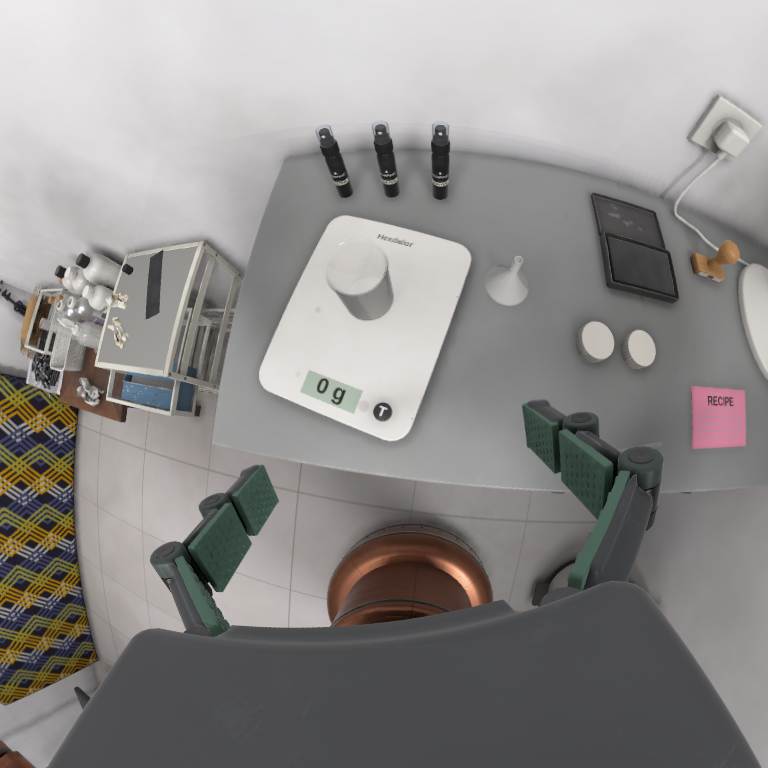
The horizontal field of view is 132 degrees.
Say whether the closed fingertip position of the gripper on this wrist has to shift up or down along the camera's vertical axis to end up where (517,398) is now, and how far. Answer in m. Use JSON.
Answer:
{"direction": "up", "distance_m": 0.024}

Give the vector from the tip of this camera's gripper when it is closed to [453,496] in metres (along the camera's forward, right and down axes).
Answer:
(0.876, 0.225, 0.334)

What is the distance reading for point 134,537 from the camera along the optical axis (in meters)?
1.173

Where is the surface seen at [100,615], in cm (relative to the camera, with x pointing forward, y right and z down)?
(113.6, -172.4, 140.8)

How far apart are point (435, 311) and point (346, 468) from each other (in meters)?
0.180

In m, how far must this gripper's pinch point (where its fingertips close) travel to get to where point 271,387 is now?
0.207

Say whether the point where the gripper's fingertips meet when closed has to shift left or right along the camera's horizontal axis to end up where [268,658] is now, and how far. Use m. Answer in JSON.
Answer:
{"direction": "left", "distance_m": 0.022}

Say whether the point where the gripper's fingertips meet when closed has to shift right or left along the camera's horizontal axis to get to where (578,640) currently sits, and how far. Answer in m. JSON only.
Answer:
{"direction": "right", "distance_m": 0.019}

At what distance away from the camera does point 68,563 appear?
1.112 metres

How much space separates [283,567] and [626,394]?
1208 millimetres

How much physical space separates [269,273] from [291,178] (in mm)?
159

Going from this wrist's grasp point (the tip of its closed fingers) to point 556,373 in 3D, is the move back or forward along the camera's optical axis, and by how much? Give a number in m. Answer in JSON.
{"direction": "forward", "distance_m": 0.146}

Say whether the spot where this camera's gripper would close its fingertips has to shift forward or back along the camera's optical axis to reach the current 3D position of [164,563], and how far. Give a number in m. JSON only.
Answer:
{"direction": "back", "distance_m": 0.077}

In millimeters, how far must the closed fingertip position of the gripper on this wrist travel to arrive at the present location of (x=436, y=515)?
974

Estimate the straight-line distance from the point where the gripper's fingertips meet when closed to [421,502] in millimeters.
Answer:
962

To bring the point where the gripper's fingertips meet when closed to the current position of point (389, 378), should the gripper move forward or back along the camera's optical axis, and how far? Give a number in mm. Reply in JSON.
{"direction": "forward", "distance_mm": 150}

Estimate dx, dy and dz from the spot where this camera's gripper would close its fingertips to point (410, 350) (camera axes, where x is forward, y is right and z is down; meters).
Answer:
(0.152, 0.020, -0.070)

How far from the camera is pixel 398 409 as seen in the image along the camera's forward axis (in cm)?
31.0

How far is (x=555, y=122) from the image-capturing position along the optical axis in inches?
10.94

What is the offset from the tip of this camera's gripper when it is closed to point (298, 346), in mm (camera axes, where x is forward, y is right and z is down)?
(168, -93, -77)
